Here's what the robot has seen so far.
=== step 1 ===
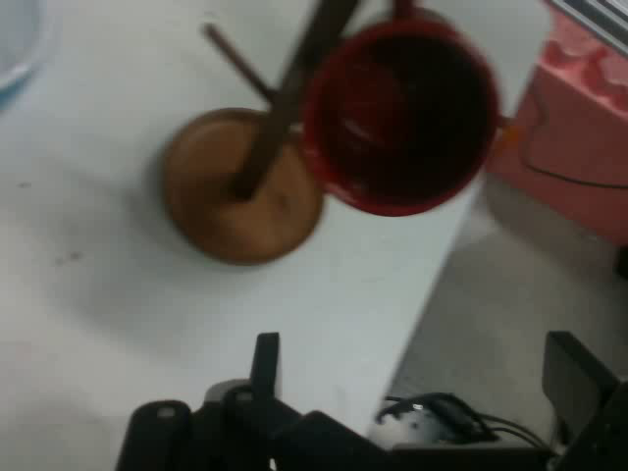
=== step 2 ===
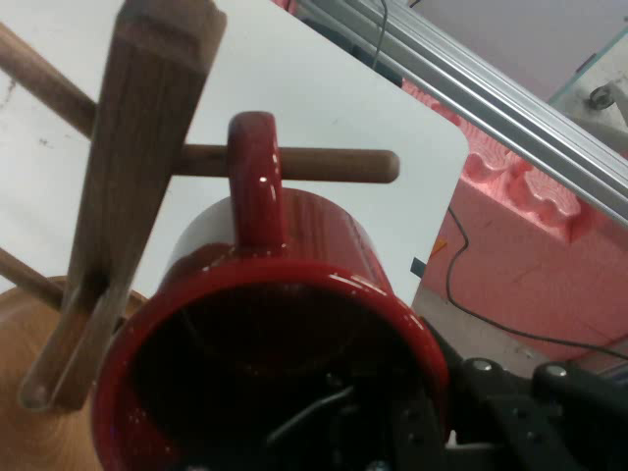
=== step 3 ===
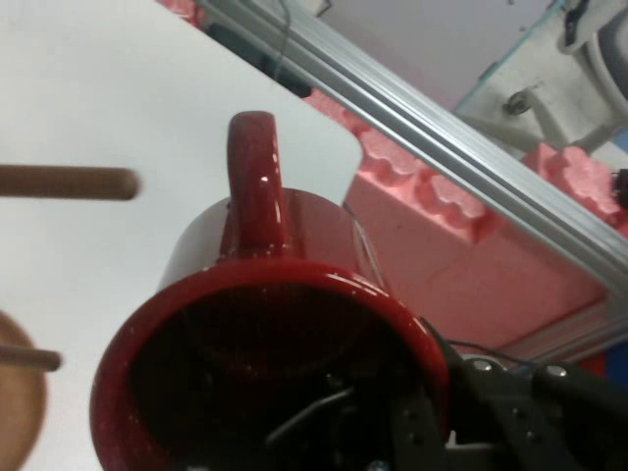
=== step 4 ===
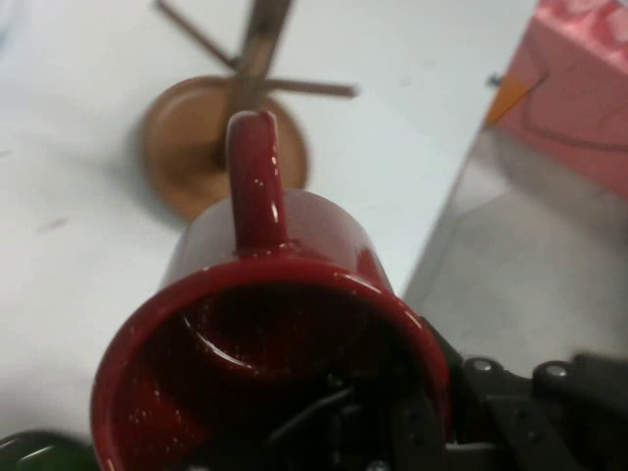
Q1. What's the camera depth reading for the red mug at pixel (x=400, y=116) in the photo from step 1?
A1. 359 mm

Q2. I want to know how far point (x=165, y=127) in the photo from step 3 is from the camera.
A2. 561 mm

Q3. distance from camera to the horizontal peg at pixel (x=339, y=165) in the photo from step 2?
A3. 152 mm

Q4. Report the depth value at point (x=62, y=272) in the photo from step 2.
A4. 414 mm

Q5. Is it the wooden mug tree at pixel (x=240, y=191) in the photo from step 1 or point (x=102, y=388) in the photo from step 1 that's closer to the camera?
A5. Point (x=102, y=388) in the photo from step 1

